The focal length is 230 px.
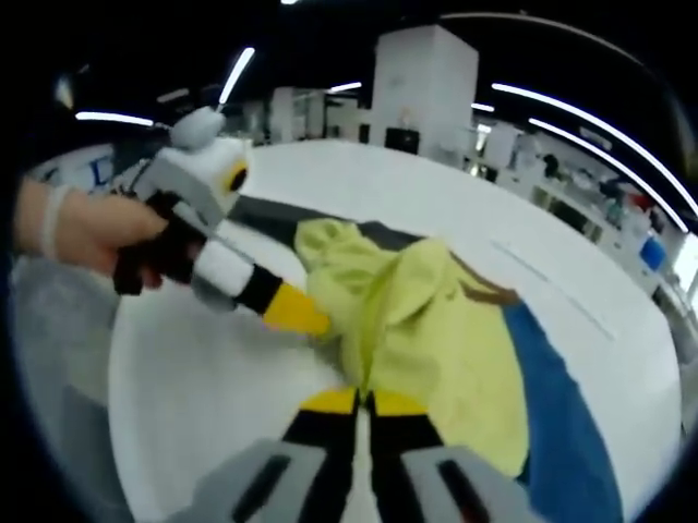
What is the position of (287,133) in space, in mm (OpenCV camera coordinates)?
(-1725, -3550, 4481)

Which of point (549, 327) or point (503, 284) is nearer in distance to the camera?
point (549, 327)

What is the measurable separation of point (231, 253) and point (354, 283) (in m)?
0.105

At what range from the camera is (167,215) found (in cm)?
9.5

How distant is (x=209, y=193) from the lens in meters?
0.126

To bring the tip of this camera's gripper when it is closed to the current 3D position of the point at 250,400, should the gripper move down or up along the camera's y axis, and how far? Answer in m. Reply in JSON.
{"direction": "down", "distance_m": 0.030}

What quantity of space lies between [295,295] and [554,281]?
1.285 feet

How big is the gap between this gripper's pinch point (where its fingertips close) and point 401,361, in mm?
17

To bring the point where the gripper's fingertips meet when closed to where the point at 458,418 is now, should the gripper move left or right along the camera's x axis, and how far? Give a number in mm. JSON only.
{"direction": "right", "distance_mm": 57}

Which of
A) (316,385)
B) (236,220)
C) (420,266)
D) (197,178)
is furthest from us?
(236,220)

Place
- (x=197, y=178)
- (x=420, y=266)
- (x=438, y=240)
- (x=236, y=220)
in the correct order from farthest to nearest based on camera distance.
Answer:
(x=236, y=220) → (x=438, y=240) → (x=420, y=266) → (x=197, y=178)

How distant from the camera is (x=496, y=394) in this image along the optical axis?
13.9cm

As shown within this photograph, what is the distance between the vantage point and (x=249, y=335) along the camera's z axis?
7.01 inches

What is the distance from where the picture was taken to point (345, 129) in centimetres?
448.5

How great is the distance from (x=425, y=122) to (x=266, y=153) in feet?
6.441

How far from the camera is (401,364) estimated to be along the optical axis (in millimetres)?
131

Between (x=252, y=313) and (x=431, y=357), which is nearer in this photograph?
(x=431, y=357)

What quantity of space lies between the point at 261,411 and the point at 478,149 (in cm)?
274.6

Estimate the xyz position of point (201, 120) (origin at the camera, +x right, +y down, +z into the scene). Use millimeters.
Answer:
(-109, -111, 100)

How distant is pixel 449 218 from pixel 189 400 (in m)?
0.476

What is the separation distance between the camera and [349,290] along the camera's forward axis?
0.185 m

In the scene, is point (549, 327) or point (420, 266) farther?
point (549, 327)

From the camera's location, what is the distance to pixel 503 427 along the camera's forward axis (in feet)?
0.378

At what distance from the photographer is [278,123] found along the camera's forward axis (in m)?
4.254

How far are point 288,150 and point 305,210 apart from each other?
0.945 meters

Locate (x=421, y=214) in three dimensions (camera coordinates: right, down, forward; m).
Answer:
(0.119, -0.128, 0.414)

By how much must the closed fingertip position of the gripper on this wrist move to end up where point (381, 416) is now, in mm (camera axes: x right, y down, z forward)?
(-3, -1, -48)
